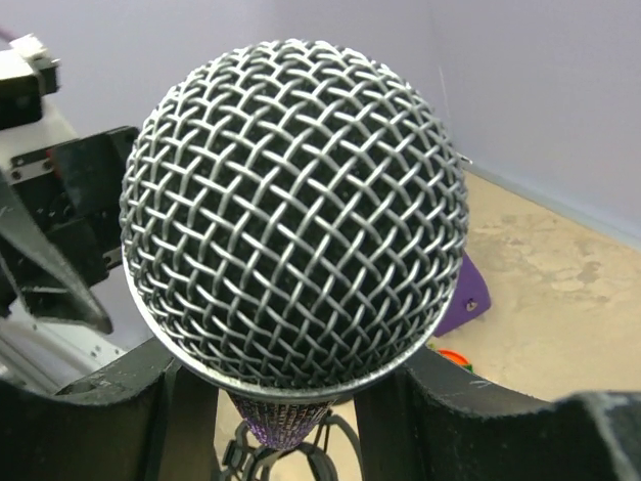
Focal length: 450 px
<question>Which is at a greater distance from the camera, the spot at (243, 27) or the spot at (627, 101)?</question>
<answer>spot at (243, 27)</answer>
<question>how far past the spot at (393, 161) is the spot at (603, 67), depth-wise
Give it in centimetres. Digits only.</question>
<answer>56.6</answer>
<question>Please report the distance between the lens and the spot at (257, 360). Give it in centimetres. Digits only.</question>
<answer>7.3</answer>
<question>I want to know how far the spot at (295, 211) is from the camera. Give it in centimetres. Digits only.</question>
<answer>6.4</answer>
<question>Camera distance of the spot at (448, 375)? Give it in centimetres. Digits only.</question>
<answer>8.7</answer>
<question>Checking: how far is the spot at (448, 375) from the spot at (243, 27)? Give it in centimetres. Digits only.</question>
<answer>79.8</answer>
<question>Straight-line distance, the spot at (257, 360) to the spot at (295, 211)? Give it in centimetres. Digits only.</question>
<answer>2.7</answer>
